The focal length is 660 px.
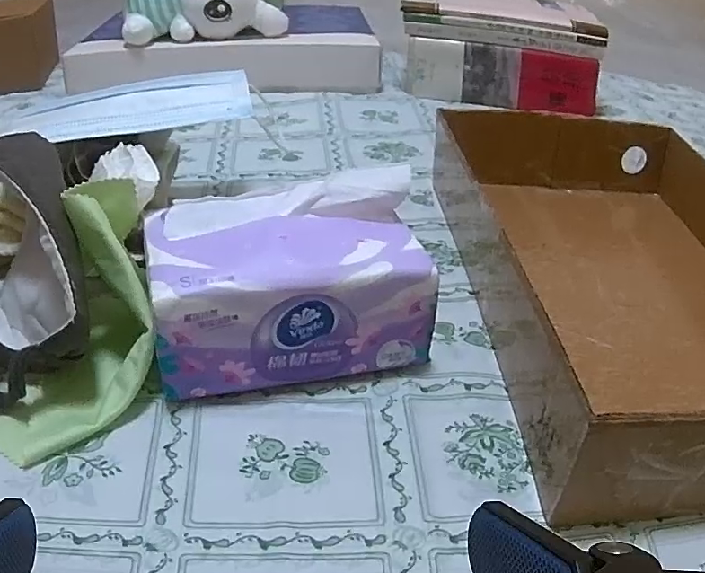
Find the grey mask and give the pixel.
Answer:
(25, 255)

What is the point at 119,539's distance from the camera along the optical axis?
0.251 metres

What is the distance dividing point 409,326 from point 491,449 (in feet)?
0.233

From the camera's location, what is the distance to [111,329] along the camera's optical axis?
33.5 centimetres

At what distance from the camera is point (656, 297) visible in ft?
1.391

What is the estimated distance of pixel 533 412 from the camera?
297 mm

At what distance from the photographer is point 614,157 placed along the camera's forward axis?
21.16 inches

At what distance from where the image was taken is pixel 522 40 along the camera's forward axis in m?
0.705

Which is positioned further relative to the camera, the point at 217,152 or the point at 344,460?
the point at 217,152

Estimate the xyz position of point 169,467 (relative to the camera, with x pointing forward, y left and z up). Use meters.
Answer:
(0.284, 0.081, -0.080)

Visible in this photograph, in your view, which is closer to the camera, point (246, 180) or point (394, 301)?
point (394, 301)

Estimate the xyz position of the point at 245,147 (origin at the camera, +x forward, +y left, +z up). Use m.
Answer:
(0.593, 0.094, 0.125)

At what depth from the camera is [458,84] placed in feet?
2.423

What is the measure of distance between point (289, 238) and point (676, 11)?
1714 mm

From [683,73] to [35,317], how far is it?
1100mm

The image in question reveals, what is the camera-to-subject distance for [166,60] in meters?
0.693

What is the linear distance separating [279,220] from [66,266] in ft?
0.339
